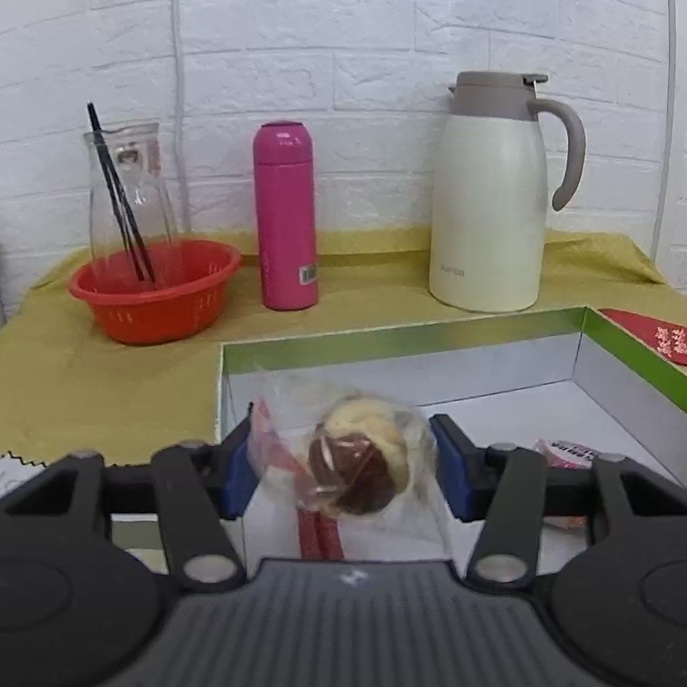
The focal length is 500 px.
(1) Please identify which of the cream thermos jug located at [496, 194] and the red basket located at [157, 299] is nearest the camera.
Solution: The red basket is closer to the camera.
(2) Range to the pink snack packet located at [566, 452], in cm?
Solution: Roughly 24.9 cm.
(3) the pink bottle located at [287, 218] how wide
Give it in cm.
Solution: It measures about 6.3 cm.
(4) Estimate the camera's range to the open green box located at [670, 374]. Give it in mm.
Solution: Maybe 278 mm.
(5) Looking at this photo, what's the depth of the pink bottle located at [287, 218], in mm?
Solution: I'd say 503 mm.
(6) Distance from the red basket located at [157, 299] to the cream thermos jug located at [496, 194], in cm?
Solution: Approximately 34.6 cm.
